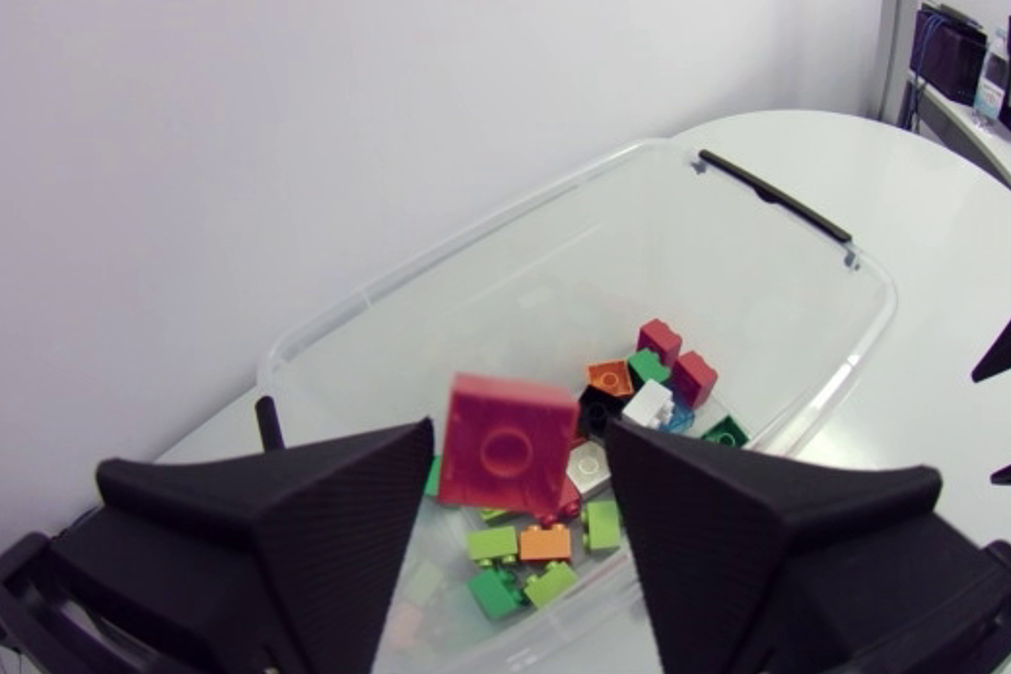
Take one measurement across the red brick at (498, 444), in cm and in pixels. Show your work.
Actual size ≈ 2.9 cm
Endpoints: (444, 436), (569, 456)
Size in pixels = sqrt((569 - 444)^2 + (456 - 436)^2) = 127 px
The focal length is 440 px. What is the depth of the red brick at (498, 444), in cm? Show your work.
Depth = focal length * actual size / size in pixels = 440 * 2.9 / 127 = 10.0 cm
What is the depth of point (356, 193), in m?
0.404
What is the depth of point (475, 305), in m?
0.258
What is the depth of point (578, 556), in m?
0.263
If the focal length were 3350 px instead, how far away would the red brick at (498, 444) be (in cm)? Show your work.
Depth = focal length * actual size / size in pixels = 3350 * 2.9 / 127 = 76.5 cm
